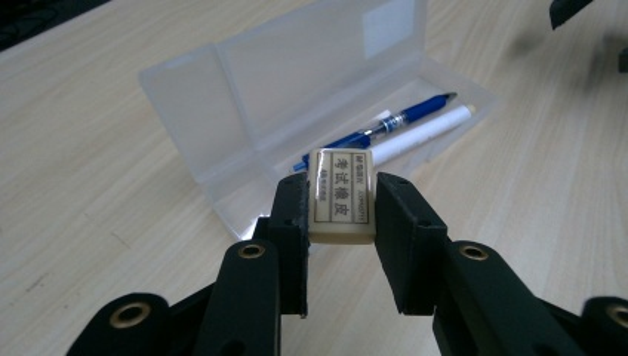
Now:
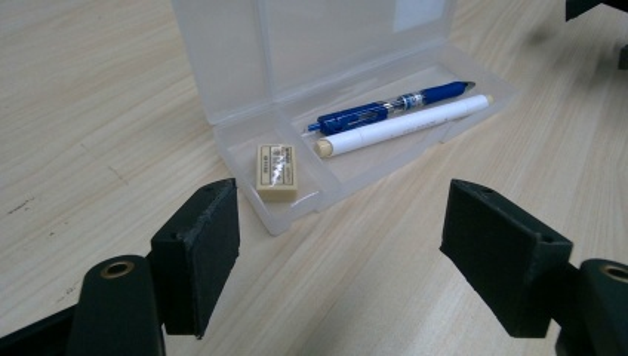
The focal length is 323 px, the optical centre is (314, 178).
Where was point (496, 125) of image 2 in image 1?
[483, 134]
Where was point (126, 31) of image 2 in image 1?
[117, 93]
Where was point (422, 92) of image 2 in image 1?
[403, 113]
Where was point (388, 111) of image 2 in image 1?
[371, 138]
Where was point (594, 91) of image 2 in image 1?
[584, 81]
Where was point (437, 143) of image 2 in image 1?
[423, 163]
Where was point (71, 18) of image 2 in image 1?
[67, 88]
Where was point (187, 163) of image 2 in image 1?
[182, 220]
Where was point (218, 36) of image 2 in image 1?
[190, 104]
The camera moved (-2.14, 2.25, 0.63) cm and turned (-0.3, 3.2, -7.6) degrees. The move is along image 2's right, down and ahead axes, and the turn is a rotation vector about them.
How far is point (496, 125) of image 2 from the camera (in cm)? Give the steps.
Same point in image 1: (483, 134)
Lens distortion: small
Corrected for the turn = (483, 134) rotated by (0.3, -3.2, 7.6) degrees = (465, 154)
Disparity in x = 465 - 496 = -31 px
Pixels from centre = 465 - 314 = 151 px
Depth = (focal length * move right - pixels from centre * move ahead) / disparity = (323 * (-2.14) - 151 * 0.63) / (-31) = (-691.22 - 95.13) / (-31) = -786.35 / (-31) = 25.4 cm
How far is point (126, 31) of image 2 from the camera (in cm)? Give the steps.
Same point in image 1: (117, 93)
Lens distortion: small
Corrected for the turn = (117, 93) rotated by (0.3, -3.2, 7.6) degrees = (105, 61)
Disparity in y = 61 - 31 = 30 px
Pixels from centre = 61 - 178 = -117 px
Depth = (focal length * move down - pixels from centre * move ahead) / disparity = (323 * 2.25 - (-117) * 0.63) / 30 = (726.75 - (-73.71)) / 30 = 800.46 / 30 = 26.7 cm
